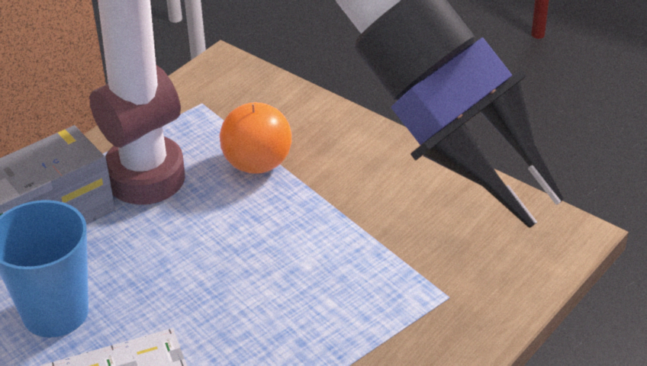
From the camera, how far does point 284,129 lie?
1.32 metres

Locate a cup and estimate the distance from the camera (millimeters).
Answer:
(52, 285), 1127 millimeters

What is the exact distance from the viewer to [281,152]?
132.1 centimetres

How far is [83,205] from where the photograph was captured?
128.0cm

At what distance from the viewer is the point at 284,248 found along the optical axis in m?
1.27

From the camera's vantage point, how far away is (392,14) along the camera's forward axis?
2.627ft

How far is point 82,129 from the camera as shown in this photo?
1795 millimetres

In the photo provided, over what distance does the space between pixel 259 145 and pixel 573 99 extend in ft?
4.23

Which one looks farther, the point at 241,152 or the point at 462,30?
the point at 241,152

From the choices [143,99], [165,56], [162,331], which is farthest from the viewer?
[165,56]

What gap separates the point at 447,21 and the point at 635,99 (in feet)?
5.69

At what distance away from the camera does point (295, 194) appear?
1.33 metres

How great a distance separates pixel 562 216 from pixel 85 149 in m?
0.49

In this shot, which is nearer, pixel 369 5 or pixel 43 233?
pixel 369 5

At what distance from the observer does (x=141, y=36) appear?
1.19 metres

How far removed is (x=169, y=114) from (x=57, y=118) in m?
0.52

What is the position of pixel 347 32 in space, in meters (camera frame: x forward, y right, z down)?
(2.648, 0.051, -0.317)

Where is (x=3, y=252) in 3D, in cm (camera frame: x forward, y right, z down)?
(116.2, -29.5, 6.4)
